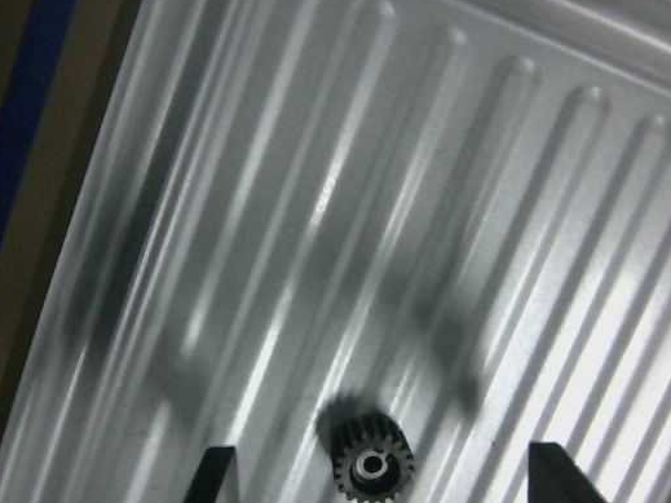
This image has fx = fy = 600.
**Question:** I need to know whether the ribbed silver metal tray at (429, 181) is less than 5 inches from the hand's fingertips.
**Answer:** Yes.

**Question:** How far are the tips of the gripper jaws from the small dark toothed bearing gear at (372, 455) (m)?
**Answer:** About 0.004 metres from the small dark toothed bearing gear at (372, 455).

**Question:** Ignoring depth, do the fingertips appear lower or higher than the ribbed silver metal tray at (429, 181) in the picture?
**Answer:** The fingertips are lower in the picture.

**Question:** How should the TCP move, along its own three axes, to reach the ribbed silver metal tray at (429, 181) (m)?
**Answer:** The fingertips will meet the ribbed silver metal tray at (429, 181) after a gripper-frame move of 0.013 metres to the right, 0.076 metres up and 0.006 metres forward.

